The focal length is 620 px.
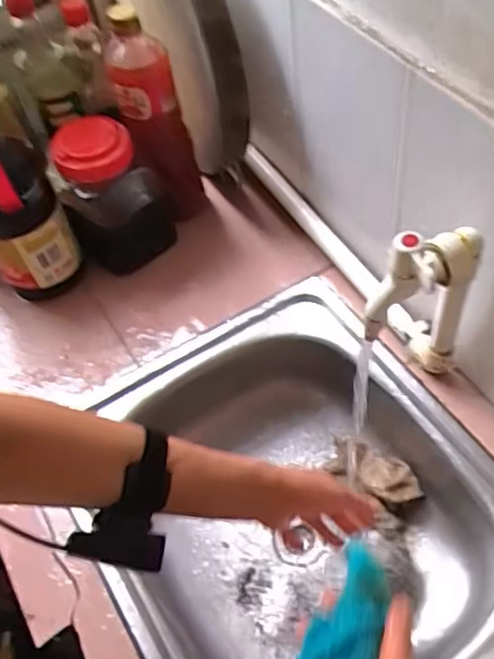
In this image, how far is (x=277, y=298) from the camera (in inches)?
32.32

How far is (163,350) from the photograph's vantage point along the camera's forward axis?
2.591ft

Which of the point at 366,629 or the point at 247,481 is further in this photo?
the point at 247,481

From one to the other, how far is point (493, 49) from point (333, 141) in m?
0.297

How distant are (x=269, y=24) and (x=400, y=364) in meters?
0.423

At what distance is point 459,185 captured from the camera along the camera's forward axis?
0.581m

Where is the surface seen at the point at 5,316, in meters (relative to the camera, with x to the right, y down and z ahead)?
(-0.317, -0.014, 0.864)

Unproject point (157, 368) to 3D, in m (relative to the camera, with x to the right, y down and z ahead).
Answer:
(-0.111, 0.050, 0.790)

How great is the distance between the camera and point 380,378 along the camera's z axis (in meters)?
0.722

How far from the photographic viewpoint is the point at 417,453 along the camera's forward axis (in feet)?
2.530

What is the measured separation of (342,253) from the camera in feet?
2.702

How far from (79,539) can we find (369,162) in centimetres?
50.7

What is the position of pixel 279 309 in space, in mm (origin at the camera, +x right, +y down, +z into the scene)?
(43, -24, 809)

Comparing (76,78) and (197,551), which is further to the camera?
(76,78)

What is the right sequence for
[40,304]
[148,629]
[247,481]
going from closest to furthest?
[247,481] < [148,629] < [40,304]

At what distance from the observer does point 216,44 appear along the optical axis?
76.1 cm

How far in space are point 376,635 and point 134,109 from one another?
2.168 feet

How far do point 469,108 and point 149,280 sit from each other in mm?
471

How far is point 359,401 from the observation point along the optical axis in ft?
2.198

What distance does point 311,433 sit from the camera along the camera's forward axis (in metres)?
0.827

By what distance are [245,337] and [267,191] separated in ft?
0.838

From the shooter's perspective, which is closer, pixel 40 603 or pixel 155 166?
pixel 40 603

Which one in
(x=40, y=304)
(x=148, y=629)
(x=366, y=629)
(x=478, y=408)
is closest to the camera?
(x=366, y=629)
